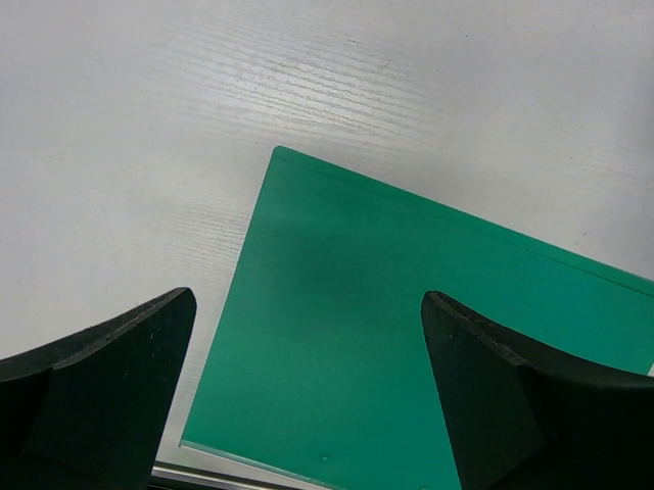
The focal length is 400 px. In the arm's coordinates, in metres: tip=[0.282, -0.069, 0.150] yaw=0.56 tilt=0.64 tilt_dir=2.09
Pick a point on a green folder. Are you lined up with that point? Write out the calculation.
Green folder: at (317, 392)
Spot straight below the gripper: (309, 229)
Error right in the image ≈ 0.005 m
Error up in the image ≈ -0.129 m
Image right, in the arm's axes = (cos(yaw), sin(yaw)) = (cos(0.56), sin(0.56)) = (0.847, 0.531)
Image up, in the arm's axes = (-sin(yaw), cos(yaw)) = (-0.531, 0.847)
Move = error right × image right + error up × image up = 0.005 × (0.847, 0.531) + (-0.129) × (-0.531, 0.847) = (0.073, -0.107) m
New position = tip + move = (0.282, -0.069) + (0.073, -0.107) = (0.355, -0.176) m
Length of the move = √(0.073² + (-0.107)²) = 0.130 m
Lined up (within 0.02 m)? 0.130 ≥ 0.02, so no
